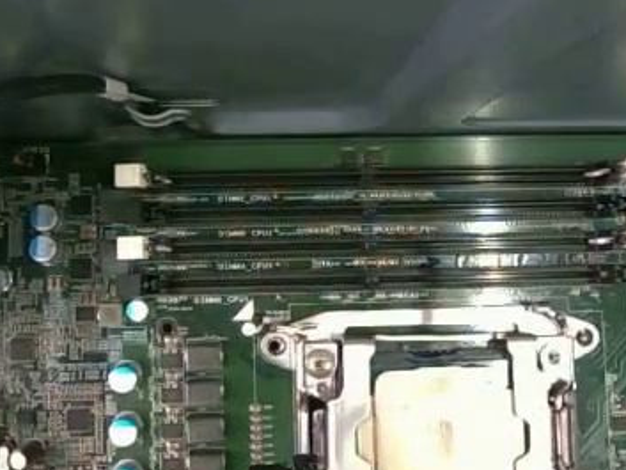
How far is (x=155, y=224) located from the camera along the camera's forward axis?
7.87 inches

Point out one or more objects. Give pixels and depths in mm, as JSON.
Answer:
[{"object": "thin lever rod", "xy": [563, 431], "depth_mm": 214}, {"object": "silvery cpu cover", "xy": [353, 435], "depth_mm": 205}, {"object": "steel case wall", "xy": [211, 15], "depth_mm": 126}]

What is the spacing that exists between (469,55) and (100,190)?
0.372 feet

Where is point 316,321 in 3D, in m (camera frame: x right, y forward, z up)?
(0.001, 0.211, -0.026)

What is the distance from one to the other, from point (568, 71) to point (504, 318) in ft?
0.266

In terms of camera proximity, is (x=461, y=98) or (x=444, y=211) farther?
(x=444, y=211)

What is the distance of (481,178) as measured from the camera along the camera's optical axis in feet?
0.723

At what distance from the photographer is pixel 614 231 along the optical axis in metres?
0.216

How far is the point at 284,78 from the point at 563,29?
6.3 cm

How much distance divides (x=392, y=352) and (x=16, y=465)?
4.37 inches

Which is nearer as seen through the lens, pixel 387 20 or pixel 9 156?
pixel 387 20

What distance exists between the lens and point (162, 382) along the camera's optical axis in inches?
8.08

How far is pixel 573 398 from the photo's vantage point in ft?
0.710

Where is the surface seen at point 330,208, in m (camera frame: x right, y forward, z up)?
(0.005, 0.214, 0.008)

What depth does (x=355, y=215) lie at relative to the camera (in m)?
0.215

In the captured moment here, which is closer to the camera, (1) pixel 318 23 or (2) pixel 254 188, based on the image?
(1) pixel 318 23

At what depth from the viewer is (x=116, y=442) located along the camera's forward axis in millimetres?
195

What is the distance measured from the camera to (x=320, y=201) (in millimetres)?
214
